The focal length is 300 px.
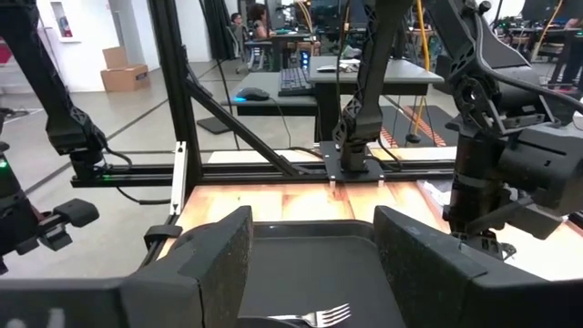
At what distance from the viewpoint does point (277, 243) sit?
49.6cm

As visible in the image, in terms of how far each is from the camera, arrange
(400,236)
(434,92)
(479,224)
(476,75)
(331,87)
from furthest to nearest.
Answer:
(434,92)
(331,87)
(479,224)
(476,75)
(400,236)

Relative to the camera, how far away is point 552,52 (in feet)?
12.476

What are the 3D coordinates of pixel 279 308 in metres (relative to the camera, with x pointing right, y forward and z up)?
(-0.012, 0.388, -0.189)

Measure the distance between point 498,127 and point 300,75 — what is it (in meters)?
1.114

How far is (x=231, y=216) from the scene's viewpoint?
0.094 metres

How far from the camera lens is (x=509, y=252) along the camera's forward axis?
0.445 metres

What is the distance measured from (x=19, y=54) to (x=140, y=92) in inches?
202.96

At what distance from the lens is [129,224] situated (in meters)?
1.939

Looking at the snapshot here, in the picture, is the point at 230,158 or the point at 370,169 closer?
the point at 370,169

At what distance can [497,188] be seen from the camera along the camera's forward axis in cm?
34.3

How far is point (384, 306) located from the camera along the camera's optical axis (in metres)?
0.385

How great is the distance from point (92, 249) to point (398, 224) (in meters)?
2.108

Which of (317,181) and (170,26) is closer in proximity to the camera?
(170,26)

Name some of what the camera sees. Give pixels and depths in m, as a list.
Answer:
- keyboard (293, 80): 1.243 m
- desk (401, 72): 1.101 m

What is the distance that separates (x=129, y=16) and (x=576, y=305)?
6.519m

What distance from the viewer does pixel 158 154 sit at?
2.882 metres

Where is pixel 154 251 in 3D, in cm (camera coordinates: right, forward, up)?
(-22.3, 48.6, -14.2)
